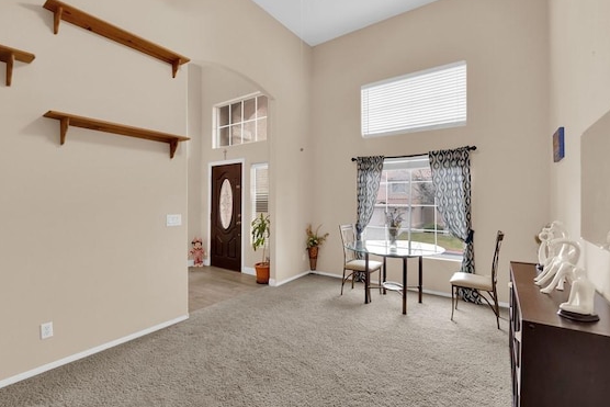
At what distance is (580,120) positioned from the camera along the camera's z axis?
217 cm

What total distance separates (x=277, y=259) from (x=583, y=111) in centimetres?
384

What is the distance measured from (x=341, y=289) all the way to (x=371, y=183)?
1726mm

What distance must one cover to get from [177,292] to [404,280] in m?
2.66

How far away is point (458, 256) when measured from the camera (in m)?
4.20

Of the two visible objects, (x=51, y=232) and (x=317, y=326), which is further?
(x=317, y=326)

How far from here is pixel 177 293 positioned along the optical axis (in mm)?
3242

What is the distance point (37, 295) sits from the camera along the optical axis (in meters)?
2.25

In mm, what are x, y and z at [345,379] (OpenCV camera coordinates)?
(305, 1344, 2229)

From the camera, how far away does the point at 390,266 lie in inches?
183

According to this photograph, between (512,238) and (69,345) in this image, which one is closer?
(69,345)

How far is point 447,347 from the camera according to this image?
2.73m

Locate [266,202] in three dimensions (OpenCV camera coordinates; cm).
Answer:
(-75, -2, 552)

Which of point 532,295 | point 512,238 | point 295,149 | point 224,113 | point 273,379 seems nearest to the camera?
point 532,295

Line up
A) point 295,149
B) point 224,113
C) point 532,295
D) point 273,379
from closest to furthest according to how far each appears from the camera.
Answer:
1. point 532,295
2. point 273,379
3. point 295,149
4. point 224,113

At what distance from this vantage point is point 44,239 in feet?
7.49

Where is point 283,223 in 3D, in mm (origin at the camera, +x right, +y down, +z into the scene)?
(-359, 324, 4774)

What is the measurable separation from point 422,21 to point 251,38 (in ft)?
8.43

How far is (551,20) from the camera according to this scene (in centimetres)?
328

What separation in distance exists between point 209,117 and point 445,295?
562 cm

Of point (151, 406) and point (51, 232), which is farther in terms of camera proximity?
point (51, 232)

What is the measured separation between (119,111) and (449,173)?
4.04 m

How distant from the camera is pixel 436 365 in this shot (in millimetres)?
2418
